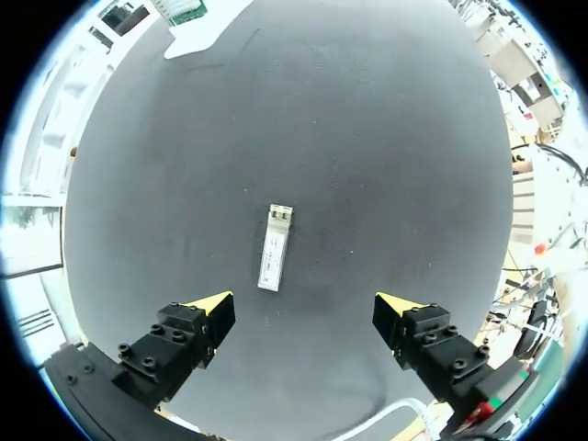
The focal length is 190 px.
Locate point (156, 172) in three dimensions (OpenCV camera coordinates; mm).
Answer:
(-133, -48, 134)

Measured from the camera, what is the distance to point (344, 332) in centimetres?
13.0

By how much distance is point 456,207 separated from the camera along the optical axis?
12.6cm

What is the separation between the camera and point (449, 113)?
0.124m

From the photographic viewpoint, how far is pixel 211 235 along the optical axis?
0.133m

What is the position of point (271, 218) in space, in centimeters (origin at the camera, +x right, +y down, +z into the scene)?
(-2.0, -0.4, 12.1)

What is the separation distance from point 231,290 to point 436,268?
0.538ft

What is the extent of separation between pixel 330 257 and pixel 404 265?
5.8 cm

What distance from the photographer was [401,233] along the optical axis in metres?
0.128

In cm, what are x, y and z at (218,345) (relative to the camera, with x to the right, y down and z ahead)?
(-4.2, 6.0, 7.5)

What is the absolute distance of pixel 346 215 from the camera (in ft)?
0.424

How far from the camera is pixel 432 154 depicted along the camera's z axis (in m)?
0.126

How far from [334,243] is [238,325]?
0.099 metres

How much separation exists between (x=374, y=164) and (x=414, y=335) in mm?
112

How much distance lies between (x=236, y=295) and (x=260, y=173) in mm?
92

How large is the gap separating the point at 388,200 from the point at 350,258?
0.049m

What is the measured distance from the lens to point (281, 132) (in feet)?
0.426

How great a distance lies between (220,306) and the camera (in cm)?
8.5
